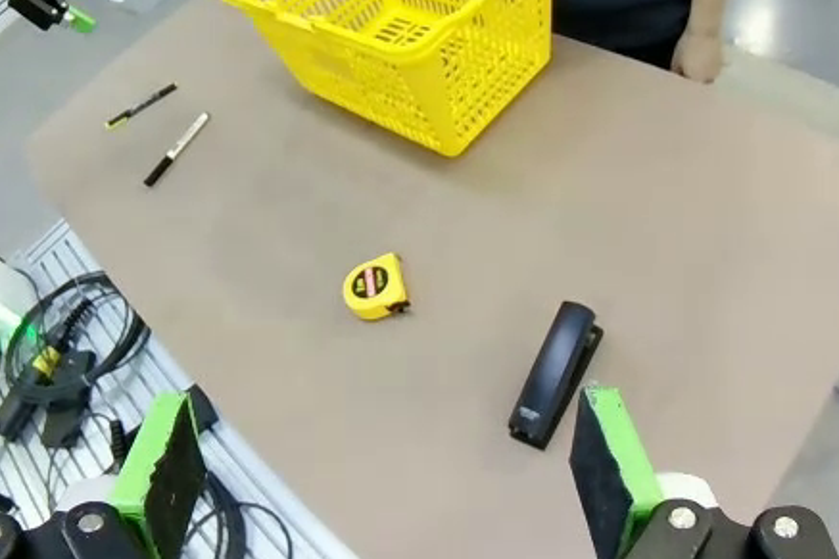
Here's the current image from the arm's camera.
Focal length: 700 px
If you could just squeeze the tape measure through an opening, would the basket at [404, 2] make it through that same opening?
No

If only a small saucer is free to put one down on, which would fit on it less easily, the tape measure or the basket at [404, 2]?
The basket

